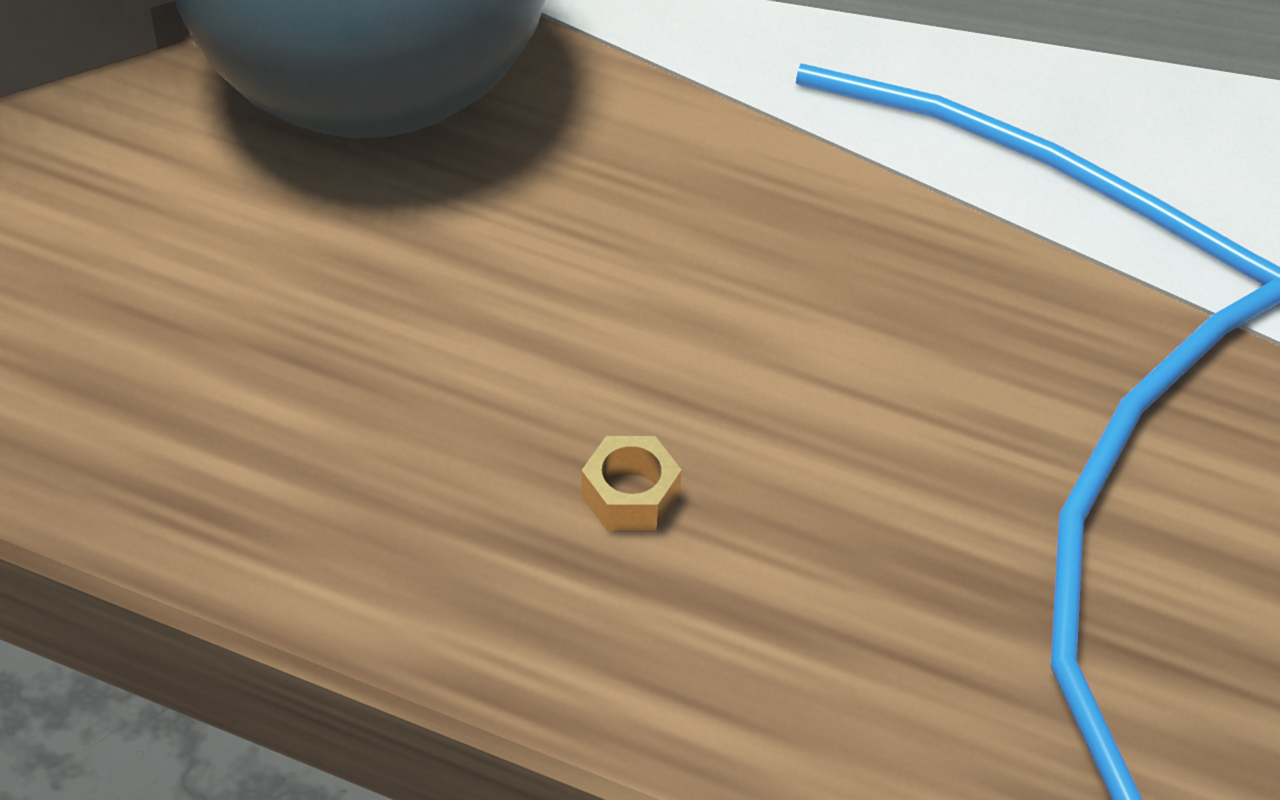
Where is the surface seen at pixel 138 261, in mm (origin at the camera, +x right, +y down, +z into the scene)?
(-82, -23, 366)

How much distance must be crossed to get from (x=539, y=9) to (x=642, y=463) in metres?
0.080

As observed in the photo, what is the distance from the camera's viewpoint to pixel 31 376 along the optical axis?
1.149ft

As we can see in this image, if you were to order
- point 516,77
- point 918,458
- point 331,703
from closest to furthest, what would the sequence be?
point 331,703 → point 918,458 → point 516,77

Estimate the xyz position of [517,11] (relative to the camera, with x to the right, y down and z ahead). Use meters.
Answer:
(-0.020, -0.062, 0.358)

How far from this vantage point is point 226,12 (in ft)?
1.144

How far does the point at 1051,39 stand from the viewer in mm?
404

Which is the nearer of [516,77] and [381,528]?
[381,528]

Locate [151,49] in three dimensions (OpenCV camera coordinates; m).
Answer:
(-0.086, -0.062, 0.397)

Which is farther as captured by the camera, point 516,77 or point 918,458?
point 516,77

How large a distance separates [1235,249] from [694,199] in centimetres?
8.9

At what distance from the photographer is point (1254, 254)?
368 millimetres

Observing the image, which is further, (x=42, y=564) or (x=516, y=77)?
(x=516, y=77)

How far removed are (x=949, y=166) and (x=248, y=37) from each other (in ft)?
0.394

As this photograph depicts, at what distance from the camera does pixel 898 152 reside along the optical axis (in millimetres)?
386

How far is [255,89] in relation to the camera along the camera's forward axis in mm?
359

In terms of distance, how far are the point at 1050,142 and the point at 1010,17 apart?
0.102 feet

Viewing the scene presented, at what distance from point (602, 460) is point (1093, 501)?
0.242ft

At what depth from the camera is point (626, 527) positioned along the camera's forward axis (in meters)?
0.334

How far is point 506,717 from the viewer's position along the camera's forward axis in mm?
314

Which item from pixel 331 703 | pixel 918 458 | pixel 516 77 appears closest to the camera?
pixel 331 703

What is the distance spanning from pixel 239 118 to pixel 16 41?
3.9cm

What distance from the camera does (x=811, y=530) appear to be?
336mm
